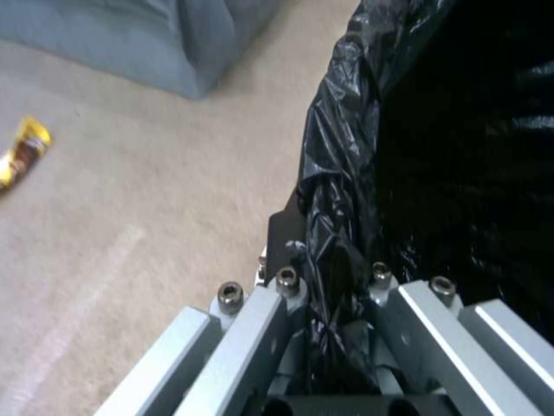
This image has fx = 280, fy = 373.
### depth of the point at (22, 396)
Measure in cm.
Looks like 41.7 cm.

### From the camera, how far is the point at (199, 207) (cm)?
59.0 cm.

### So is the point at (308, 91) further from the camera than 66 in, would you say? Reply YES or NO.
NO.

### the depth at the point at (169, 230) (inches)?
It's 22.1 in away.

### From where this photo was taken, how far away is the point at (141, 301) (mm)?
The depth is 486 mm.

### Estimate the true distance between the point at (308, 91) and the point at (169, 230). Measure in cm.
The distance is about 46.3 cm.

